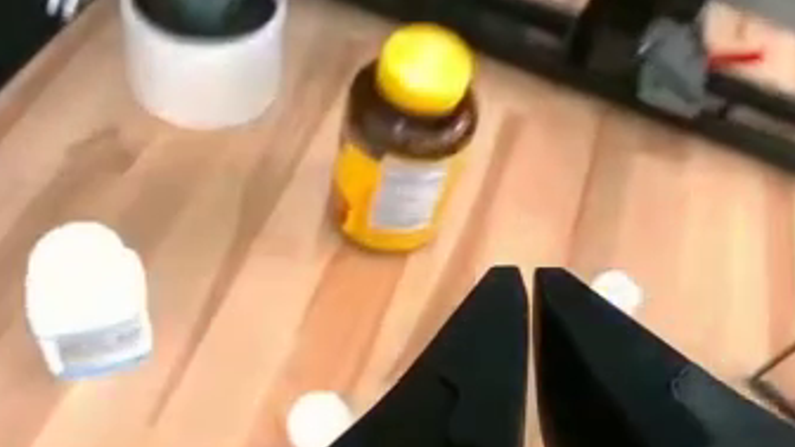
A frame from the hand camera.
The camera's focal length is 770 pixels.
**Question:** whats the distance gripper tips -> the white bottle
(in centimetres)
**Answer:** 29.5 centimeters

